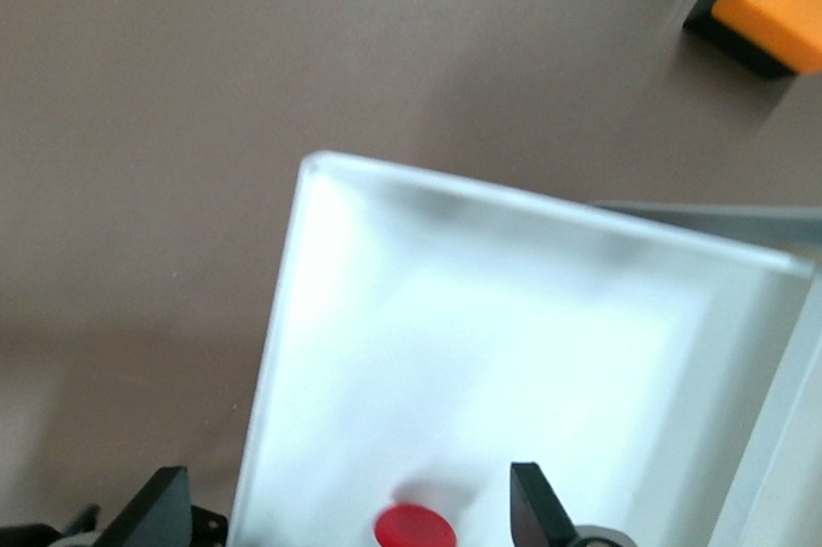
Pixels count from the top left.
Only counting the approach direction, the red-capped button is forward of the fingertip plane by 0.070 metres.
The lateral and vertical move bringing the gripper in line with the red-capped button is 0.025 metres to the right and 0.064 metres down.
